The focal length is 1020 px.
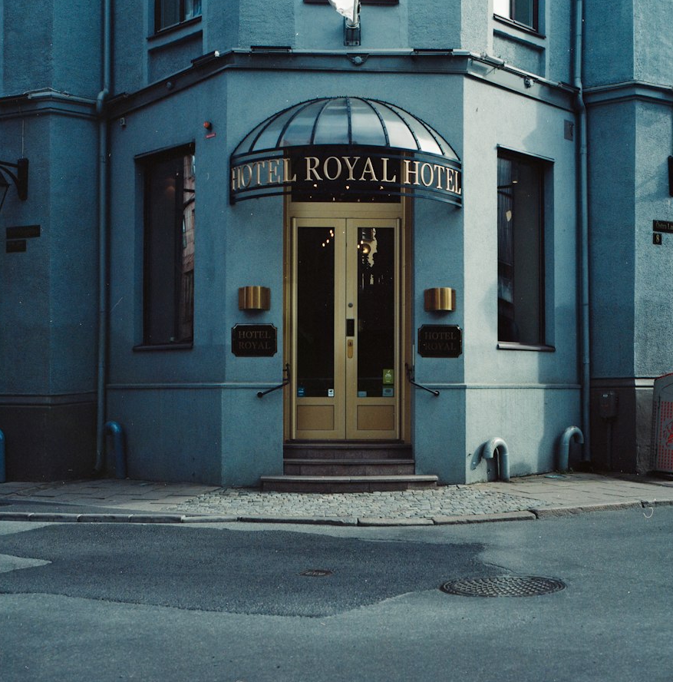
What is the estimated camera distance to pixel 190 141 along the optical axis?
43.4 feet

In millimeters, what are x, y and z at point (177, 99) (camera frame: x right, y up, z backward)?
(-2080, 3161, -13399)

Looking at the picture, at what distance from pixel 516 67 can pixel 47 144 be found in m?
6.41

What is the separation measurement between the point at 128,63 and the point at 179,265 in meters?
2.99

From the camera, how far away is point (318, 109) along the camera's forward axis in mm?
12193

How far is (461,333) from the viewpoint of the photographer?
12.5 m

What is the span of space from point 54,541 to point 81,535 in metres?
0.37

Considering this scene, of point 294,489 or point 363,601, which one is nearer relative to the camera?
point 363,601

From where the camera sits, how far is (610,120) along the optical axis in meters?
14.2

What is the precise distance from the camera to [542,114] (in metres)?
13.9

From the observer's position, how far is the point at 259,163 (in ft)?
39.3

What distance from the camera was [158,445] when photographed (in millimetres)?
13154

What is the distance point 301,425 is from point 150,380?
216 cm

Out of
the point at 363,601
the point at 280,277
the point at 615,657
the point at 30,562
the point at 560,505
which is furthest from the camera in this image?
the point at 280,277

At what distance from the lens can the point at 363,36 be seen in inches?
499

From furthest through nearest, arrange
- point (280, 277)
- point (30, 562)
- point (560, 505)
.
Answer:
point (280, 277) > point (560, 505) > point (30, 562)

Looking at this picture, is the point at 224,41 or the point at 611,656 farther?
the point at 224,41

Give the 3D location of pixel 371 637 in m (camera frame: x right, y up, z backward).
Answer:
(0.18, -1.58, -5.46)

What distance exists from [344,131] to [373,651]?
7704mm

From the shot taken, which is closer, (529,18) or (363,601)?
(363,601)

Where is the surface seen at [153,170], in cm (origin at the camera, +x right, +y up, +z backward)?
(-253, 236, -1419)

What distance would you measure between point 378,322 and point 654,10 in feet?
19.8

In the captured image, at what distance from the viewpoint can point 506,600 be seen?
20.7 ft
